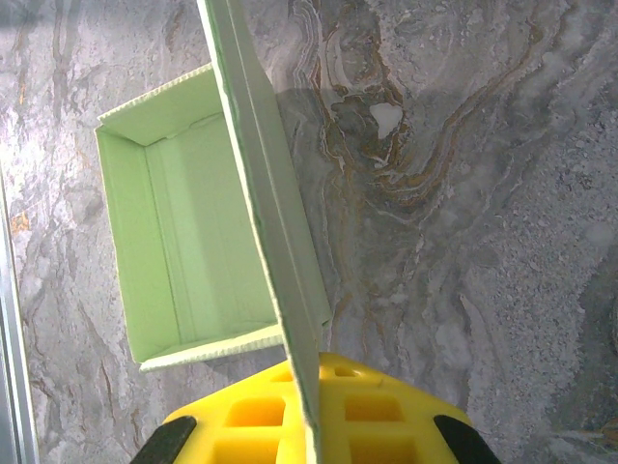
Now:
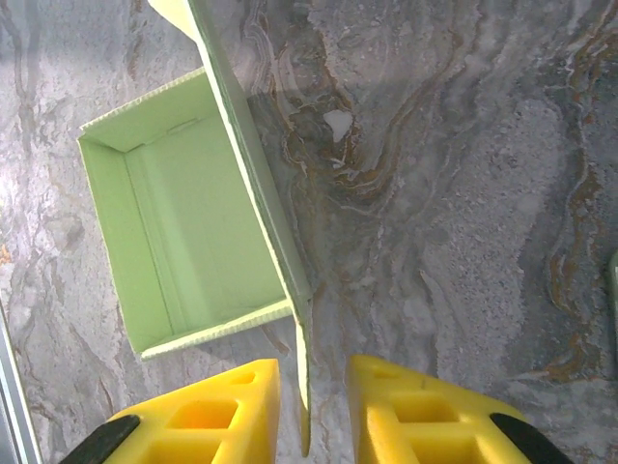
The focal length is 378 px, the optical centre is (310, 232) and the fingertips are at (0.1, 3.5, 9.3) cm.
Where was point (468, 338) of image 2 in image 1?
[508, 380]
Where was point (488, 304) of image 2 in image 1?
[536, 344]
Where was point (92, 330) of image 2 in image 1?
[99, 310]
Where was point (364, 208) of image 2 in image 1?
[404, 216]
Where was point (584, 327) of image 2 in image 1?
out of view
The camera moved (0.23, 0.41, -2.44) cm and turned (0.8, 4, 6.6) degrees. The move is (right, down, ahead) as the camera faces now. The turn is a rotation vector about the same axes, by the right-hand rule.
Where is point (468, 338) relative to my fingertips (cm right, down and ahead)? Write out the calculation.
In image 1: (508, 380)
Lens distortion: small
Corrected for the turn = (508, 380) rotated by (-0.8, -4, -6.6) degrees = (492, 359)
Shift in x = 492 − 468 = 24 px
Pixels from centre = 492 − 310 = 182 px
Depth = (focal length × move right − pixels from centre × move ahead) ÷ shift = (378 × 0.23 − 182 × (-2.44)) ÷ 24 = (86.94 − (-444.08)) ÷ 24 = 531.02 ÷ 24 = 22.1 cm
Right of the camera = (x − centre x) × depth ÷ focal length = (468 − 310) × 22.1 ÷ 378 = 9.2 cm
Down from the camera = (y − centre y) × depth ÷ focal length = (338 − 232) × 22.1 ÷ 378 = 6.2 cm
From the fingertips = (right, down, depth) − fingertips = (9.2, 6.2, 22.1) − (0.1, 3.5, 9.3) = (9.1, 2.7, 12.8) cm
Is that point where the fingertips would close? no
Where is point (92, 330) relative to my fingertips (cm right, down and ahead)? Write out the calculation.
In image 1: (99, 310)
Lens distortion: small
Corrected for the turn = (99, 310) rotated by (-0.8, -4, -6.6) degrees = (74, 345)
Shift in x = 74 − 92 = -18 px
Pixels from centre = 74 − 310 = -236 px
Depth = (focal length × move right − pixels from centre × move ahead) ÷ shift = (378 × 0.23 − (-236) × (-2.44)) ÷ (-18) = (86.94 − 575.84) ÷ (-18) = -488.9 ÷ (-18) = 27.2 cm
Right of the camera ≈ -15.9 cm
Down from the camera ≈ 7.1 cm
From the fingertips = (right, down, depth) − fingertips = (-15.9, 7.1, 27.2) − (0.1, 3.5, 9.3) = (-16.0, 3.6, 17.9) cm
Is that point where the fingertips would close? no
